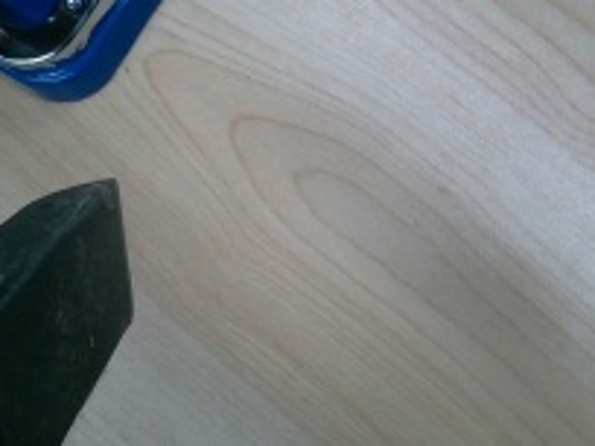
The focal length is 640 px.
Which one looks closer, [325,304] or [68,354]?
[68,354]

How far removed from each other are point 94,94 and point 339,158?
66 millimetres

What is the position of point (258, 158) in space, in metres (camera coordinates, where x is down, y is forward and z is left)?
(-0.016, 0.159, 0.009)

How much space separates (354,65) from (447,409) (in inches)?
3.38

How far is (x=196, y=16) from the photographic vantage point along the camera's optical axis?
0.544ft

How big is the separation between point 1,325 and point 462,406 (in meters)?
0.109

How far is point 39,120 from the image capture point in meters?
0.170

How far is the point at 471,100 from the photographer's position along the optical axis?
15.2 cm

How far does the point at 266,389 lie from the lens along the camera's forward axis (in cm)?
15.4

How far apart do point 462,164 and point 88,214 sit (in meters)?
0.096

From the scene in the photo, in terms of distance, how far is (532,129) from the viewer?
0.149 meters

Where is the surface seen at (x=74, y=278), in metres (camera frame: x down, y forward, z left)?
(0.007, 0.081, 0.027)

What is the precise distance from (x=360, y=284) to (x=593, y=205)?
0.059 metres

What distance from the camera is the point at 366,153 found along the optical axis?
0.509ft

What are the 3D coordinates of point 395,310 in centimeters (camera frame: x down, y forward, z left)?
(2.1, 15.1, -2.3)

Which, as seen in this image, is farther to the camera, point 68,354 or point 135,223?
point 135,223

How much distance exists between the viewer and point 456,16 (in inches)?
6.09

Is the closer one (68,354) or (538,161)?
(68,354)

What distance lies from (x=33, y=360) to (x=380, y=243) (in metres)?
0.094

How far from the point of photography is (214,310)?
0.517 feet

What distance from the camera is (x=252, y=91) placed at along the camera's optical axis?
6.35 inches
